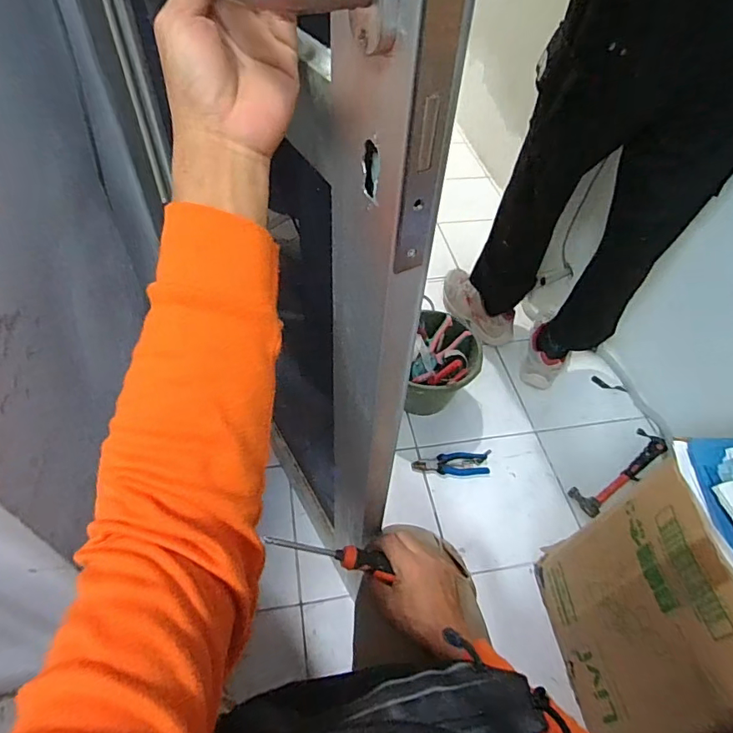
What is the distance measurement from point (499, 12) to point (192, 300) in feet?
6.863

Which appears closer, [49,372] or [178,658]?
[178,658]

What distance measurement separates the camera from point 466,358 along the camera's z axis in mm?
1172

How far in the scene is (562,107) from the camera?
0.883m

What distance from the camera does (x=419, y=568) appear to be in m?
0.561

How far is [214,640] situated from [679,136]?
1007 millimetres

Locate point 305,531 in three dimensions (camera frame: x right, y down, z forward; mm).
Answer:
(-127, 340, 1008)

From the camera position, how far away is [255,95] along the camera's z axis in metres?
0.302

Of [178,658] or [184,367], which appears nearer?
[178,658]

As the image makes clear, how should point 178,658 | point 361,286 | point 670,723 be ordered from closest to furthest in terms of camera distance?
point 178,658 → point 361,286 → point 670,723

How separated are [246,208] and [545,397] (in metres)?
1.105

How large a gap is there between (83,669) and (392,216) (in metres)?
0.277

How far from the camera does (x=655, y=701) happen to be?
64.7 centimetres

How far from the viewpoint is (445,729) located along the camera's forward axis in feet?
1.109

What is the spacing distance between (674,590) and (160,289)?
0.671 metres

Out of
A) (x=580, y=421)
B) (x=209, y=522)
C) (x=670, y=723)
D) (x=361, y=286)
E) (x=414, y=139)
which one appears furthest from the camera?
(x=580, y=421)

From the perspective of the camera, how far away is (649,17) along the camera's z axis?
2.365 feet

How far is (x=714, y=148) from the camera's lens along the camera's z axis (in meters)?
0.840

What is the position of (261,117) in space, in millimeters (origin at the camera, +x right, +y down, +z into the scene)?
(-65, -155, 303)

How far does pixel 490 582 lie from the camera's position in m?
0.966

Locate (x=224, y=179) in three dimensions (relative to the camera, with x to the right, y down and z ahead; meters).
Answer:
(-0.088, -0.117, 0.304)

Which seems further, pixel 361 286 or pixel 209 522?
pixel 361 286

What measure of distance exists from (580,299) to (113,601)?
113.1cm
